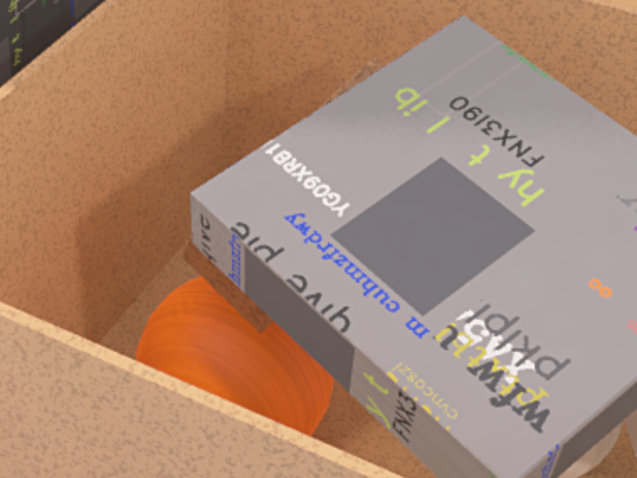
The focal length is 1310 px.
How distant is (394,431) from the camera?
1.351 ft

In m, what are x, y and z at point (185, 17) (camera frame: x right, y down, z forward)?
(-0.056, -0.094, 0.551)

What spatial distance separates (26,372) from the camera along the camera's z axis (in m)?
0.369

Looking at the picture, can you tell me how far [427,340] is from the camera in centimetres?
40.1

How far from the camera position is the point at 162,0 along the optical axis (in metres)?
0.524

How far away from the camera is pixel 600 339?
405 mm

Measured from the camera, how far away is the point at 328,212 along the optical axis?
0.430 meters

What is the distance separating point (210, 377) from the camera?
487 millimetres

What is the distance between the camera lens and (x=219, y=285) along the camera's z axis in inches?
19.17
